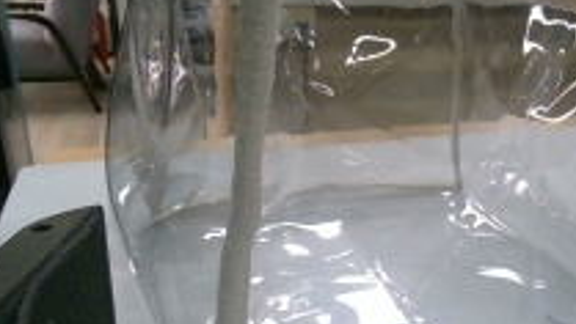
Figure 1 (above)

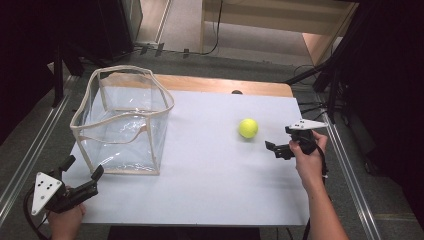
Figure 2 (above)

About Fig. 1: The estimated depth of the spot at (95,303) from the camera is 9 centimeters.
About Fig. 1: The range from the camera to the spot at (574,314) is 26 centimeters.
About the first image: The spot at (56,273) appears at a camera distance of 8 centimeters.
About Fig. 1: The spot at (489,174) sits 43 centimeters from the camera.
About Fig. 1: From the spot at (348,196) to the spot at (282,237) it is 7 centimeters.
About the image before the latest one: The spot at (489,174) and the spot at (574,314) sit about 18 centimeters from each other.
